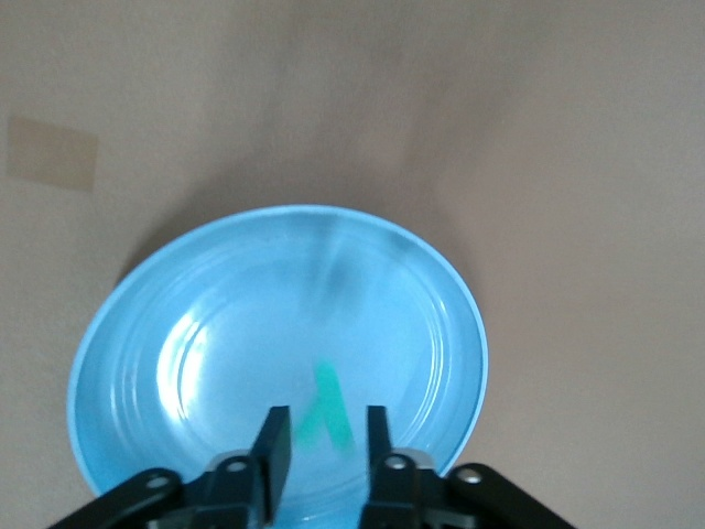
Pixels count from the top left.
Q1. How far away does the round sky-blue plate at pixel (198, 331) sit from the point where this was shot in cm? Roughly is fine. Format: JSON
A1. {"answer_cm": 20}

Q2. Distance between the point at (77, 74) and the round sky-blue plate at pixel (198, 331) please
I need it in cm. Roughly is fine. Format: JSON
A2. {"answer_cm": 12}

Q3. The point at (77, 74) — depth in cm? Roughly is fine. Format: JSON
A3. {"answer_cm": 16}

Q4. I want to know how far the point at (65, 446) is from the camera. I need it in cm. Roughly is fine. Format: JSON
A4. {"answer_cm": 21}

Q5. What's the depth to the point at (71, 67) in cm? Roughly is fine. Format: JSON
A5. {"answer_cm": 16}

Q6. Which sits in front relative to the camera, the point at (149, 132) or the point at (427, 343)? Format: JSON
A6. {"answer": "point at (149, 132)"}

